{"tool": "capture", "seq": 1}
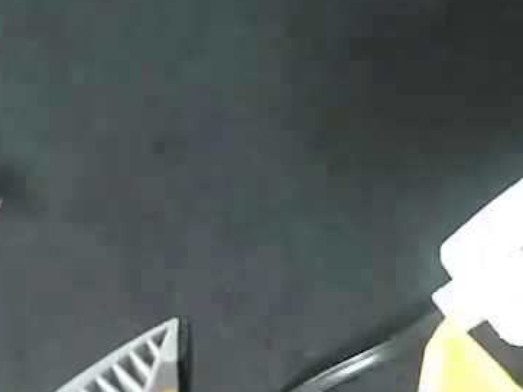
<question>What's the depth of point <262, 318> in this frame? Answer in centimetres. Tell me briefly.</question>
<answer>Approximately 18.9 centimetres.</answer>
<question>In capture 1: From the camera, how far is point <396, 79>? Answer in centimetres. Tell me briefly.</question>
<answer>Point <396, 79> sits about 17.6 centimetres away.</answer>
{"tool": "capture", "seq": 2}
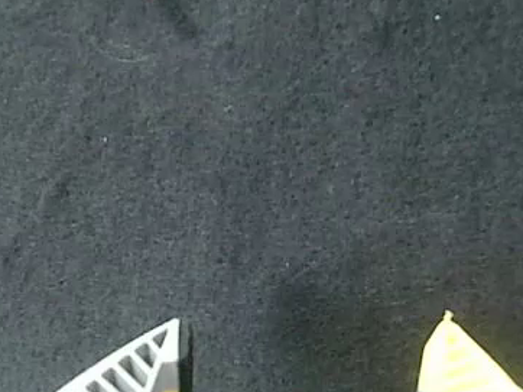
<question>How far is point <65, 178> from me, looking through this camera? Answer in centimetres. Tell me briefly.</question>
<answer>I'd estimate 15.6 centimetres.</answer>
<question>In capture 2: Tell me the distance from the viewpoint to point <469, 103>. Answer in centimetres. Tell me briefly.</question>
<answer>Point <469, 103> sits about 13.7 centimetres away.</answer>
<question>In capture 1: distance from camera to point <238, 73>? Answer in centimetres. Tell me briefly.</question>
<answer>It's 18.2 centimetres away.</answer>
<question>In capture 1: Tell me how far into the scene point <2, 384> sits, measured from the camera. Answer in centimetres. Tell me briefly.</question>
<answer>The camera is 20.6 centimetres from point <2, 384>.</answer>
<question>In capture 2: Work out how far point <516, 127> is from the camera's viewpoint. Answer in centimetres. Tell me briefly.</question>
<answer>Depth: 13.5 centimetres.</answer>
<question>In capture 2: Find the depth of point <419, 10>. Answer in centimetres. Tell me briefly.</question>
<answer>It's 14.1 centimetres away.</answer>
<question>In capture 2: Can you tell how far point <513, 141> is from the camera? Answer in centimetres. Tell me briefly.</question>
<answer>About 13.5 centimetres.</answer>
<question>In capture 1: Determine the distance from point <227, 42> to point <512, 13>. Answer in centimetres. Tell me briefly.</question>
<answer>Close to 7.2 centimetres.</answer>
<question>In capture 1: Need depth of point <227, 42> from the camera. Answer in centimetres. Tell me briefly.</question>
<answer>Close to 18.2 centimetres.</answer>
